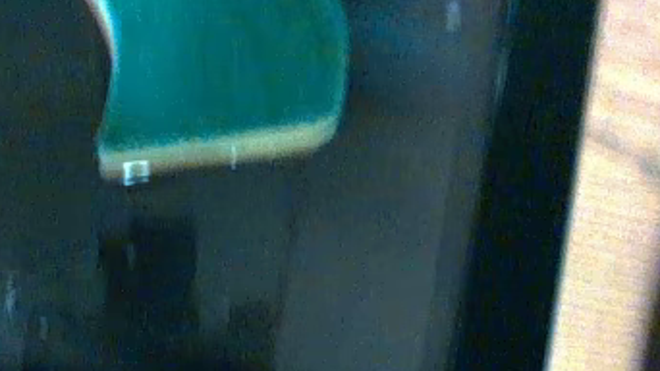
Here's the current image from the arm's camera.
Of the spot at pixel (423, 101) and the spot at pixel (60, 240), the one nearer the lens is the spot at pixel (60, 240).
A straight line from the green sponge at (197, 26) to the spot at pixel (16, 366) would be 11 cm long.
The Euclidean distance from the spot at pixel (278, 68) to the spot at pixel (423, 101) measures 6 cm.
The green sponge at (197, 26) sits 17 cm from the camera.
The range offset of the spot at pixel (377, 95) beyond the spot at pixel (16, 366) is 4 cm.
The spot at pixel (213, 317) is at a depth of 19 cm.
